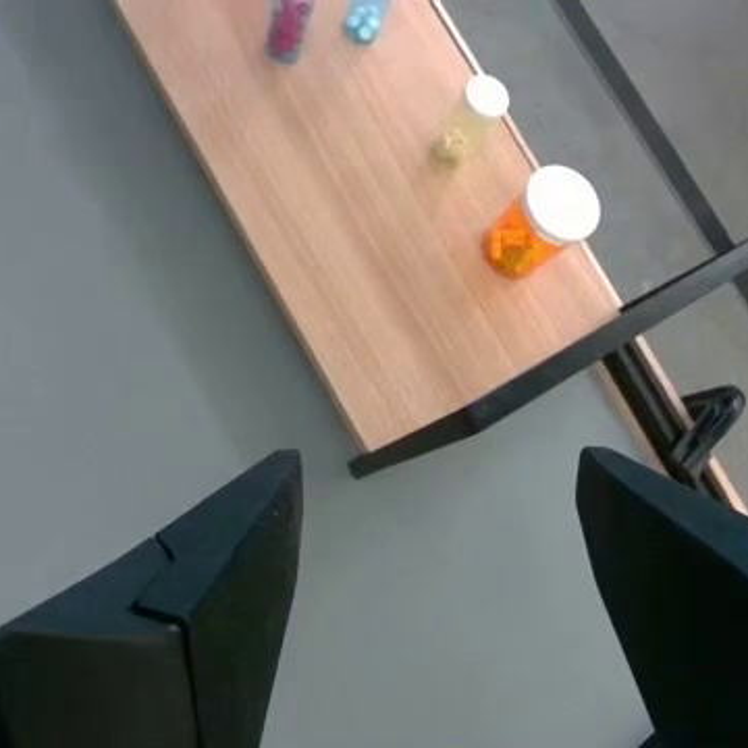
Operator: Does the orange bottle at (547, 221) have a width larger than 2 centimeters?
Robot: yes
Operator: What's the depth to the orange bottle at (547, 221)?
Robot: It's about 36.1 centimeters away.
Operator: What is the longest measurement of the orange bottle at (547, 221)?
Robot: Around 7.2 centimeters long.
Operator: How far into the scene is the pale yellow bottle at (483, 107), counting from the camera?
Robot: 37.4 centimeters, roughly.
